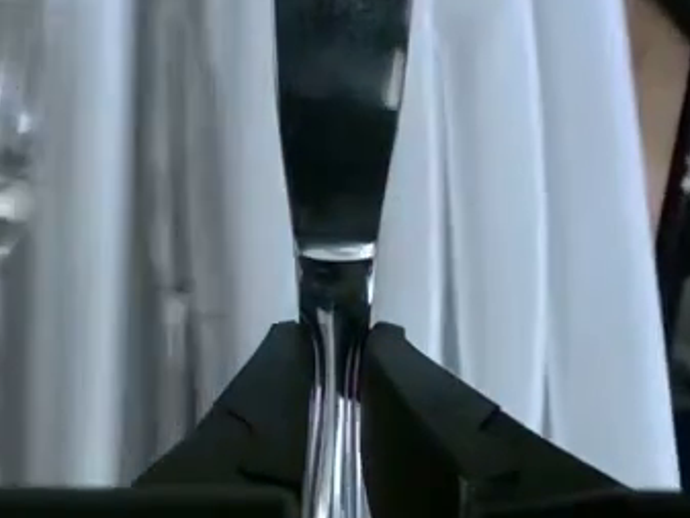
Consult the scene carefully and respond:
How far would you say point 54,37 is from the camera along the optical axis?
193mm

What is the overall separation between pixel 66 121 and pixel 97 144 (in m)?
0.015

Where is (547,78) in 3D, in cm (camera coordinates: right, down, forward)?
(9.7, -8.8, 33.6)

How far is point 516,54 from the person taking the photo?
0.950 feet

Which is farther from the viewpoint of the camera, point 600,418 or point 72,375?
point 600,418

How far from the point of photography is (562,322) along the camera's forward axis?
1.081ft

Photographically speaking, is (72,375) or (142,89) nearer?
(72,375)

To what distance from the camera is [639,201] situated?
0.308m

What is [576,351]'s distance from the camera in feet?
1.063

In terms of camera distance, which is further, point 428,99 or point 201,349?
point 428,99

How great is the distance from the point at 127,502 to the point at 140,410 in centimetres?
17.1

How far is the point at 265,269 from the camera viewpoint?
0.696 ft

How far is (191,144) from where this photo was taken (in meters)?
0.221

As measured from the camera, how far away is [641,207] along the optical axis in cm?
30.8

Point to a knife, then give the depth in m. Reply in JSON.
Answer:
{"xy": [340, 91], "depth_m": 0.086}

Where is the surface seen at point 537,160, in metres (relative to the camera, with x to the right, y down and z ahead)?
(0.077, -0.040, 0.283)

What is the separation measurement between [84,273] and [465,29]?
0.203 m
